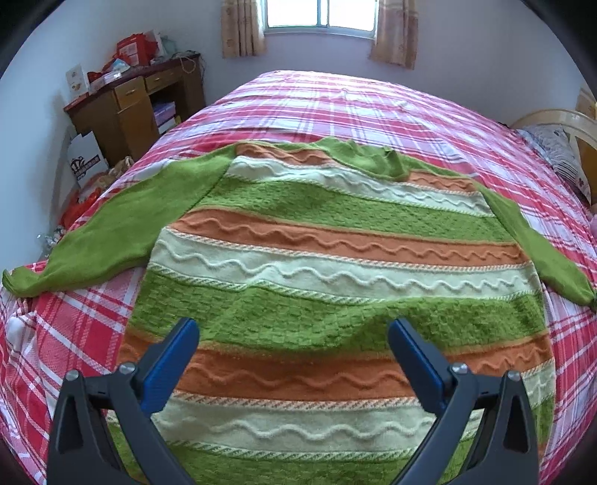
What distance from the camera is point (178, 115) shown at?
1547mm

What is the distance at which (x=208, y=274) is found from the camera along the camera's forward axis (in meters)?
0.166

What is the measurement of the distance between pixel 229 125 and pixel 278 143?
14.9 cm

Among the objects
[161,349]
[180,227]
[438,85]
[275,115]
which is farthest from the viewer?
[438,85]

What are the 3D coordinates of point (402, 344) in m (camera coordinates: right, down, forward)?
(0.052, 0.042, 0.092)

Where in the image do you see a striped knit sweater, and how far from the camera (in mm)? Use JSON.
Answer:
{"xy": [328, 261], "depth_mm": 179}

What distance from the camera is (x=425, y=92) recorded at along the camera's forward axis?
1395 mm

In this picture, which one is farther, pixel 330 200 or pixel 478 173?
pixel 478 173

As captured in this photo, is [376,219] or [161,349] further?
[376,219]

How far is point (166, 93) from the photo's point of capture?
1380 mm

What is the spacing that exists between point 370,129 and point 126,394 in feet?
1.570

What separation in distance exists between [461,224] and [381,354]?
192 mm

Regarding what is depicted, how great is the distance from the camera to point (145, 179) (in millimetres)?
245

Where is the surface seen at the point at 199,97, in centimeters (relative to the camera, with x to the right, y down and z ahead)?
(-85.7, -145.2, 164.1)

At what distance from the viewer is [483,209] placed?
226mm

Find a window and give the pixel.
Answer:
[320, 14]

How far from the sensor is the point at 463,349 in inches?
4.98

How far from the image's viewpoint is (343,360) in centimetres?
13.1

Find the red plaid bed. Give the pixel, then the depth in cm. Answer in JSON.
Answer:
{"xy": [335, 104], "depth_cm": 47.9}

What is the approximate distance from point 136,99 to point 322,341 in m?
1.665

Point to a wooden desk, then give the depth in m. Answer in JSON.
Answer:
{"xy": [130, 108], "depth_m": 0.943}
